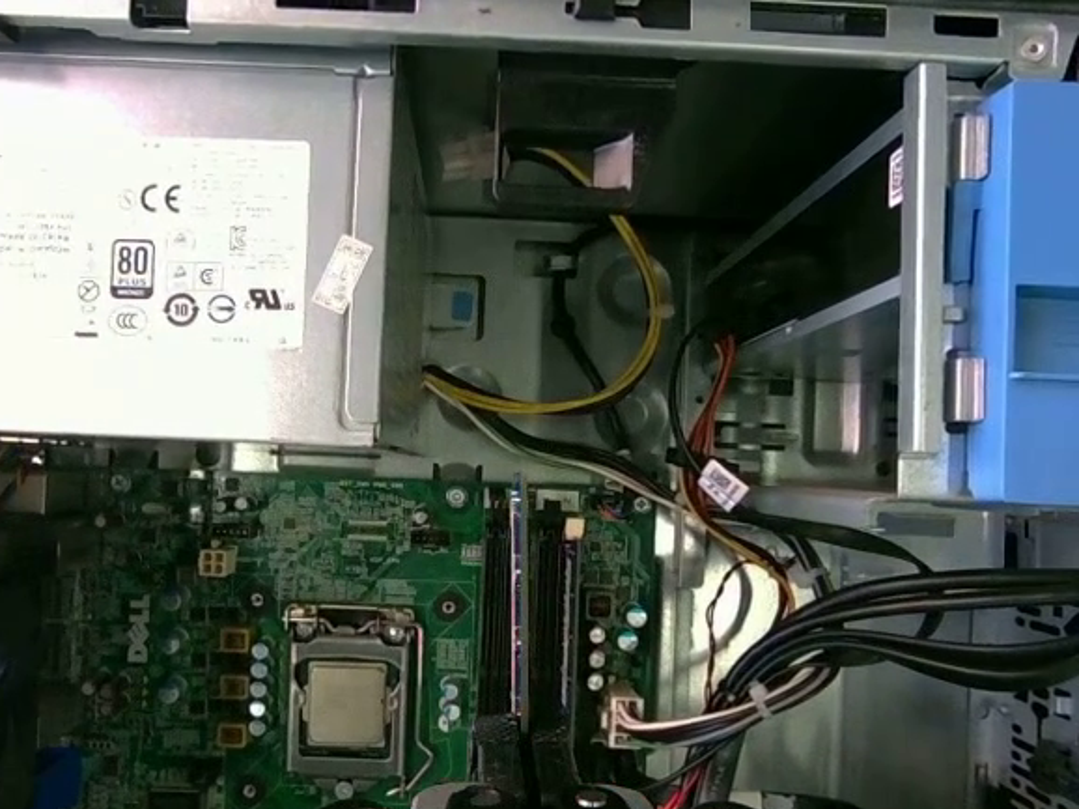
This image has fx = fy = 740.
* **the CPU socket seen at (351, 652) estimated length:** 65 mm
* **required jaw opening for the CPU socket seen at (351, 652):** 45 mm
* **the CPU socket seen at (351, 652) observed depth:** 284 mm
